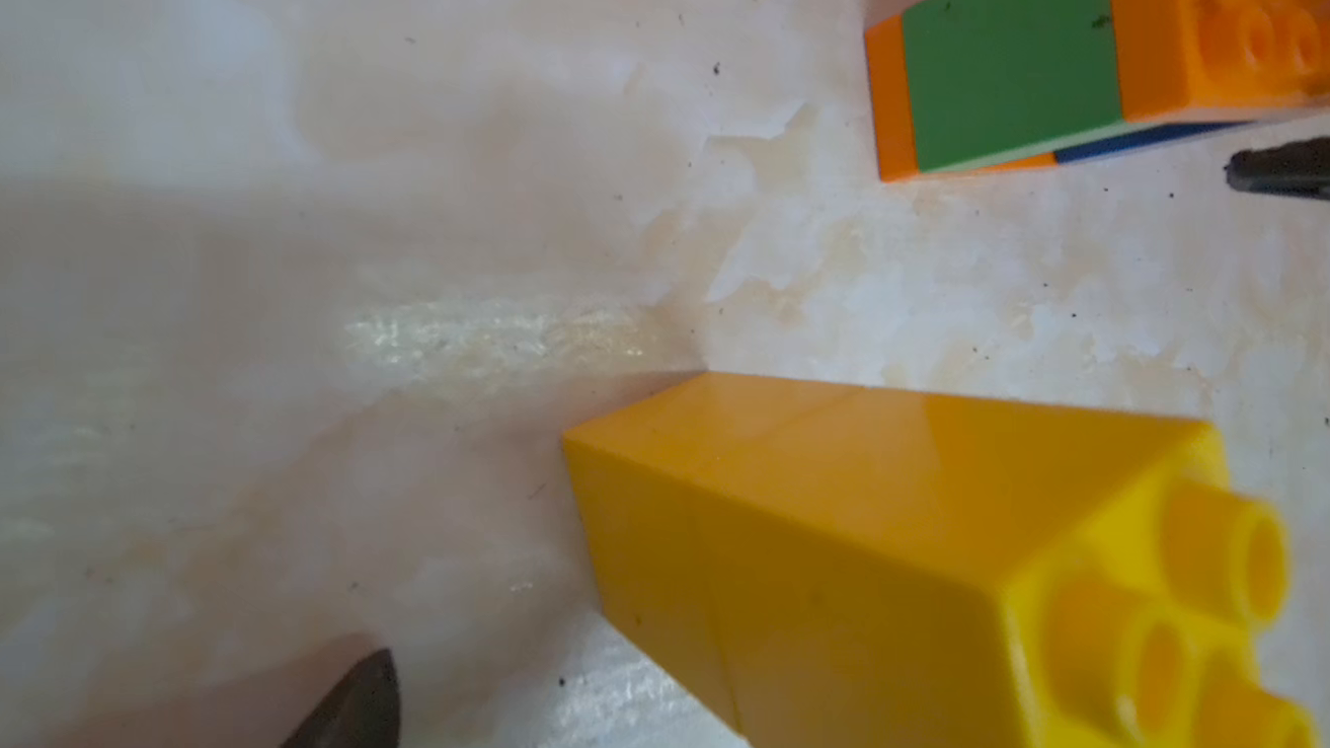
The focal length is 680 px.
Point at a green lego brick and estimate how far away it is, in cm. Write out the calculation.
Location: (1013, 41)
Opposite edges: (905, 55), (1113, 31)
Apparent size = √((1113 - 905)² + (55 - 31)²) = 209 px
True size ≈ 3.8 cm
Depth = focal length × true size / apparent size = 680 × 3.8 / 209 = 12.4 cm
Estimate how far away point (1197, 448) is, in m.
0.060
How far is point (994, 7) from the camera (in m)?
0.123
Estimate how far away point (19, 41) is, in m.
0.082
